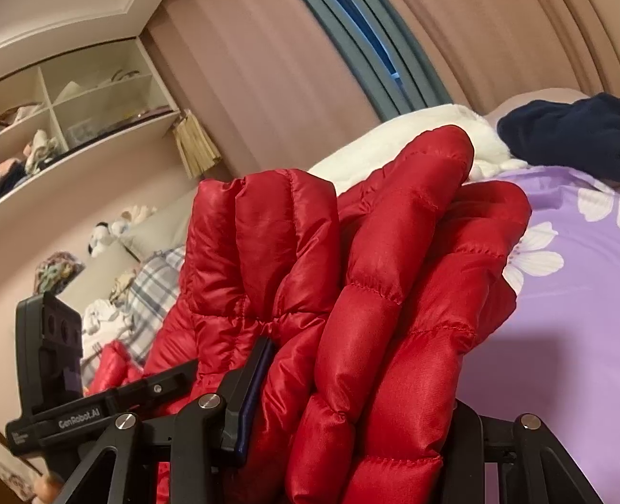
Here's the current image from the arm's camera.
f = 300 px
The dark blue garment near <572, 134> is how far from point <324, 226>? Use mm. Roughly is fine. 384
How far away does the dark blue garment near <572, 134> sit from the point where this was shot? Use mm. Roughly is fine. 253
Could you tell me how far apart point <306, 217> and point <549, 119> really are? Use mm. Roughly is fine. 407
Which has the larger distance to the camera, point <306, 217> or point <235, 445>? point <306, 217>
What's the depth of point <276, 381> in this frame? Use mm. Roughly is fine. 82
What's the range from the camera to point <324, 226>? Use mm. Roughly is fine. 101
